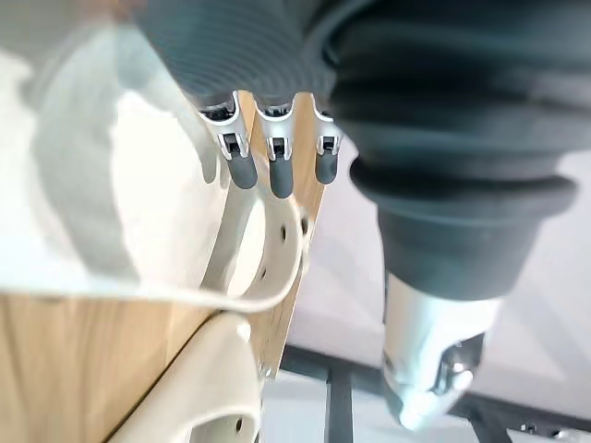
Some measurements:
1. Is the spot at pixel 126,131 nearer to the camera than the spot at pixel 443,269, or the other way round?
the spot at pixel 443,269
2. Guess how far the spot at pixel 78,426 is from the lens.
approx. 121 mm
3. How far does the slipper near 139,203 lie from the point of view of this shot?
approx. 123 mm
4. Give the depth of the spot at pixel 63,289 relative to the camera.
approx. 96 mm
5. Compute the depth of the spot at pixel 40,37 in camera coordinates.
approx. 68 mm
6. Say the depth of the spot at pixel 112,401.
approx. 142 mm
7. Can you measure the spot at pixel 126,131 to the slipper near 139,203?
approx. 32 mm
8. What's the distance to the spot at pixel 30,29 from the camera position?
approx. 65 mm
